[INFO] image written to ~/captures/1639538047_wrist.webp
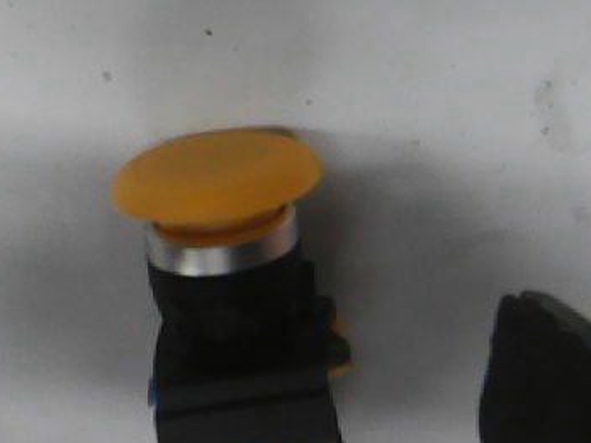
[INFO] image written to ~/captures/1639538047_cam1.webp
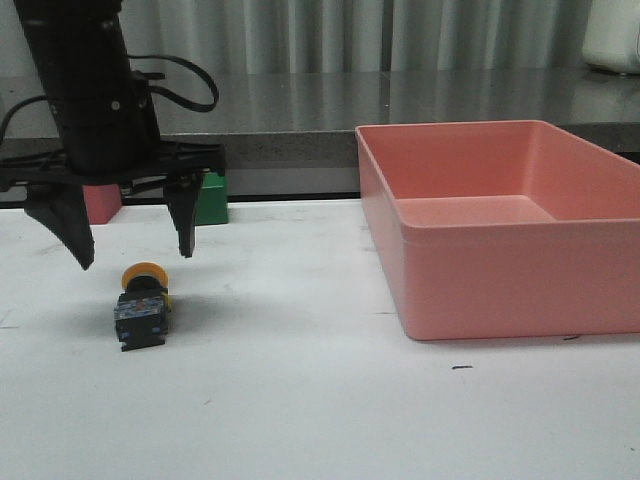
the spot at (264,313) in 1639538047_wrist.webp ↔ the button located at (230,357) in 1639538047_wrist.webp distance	11 mm
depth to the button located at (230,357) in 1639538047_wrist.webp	155 mm
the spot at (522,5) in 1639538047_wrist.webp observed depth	169 mm
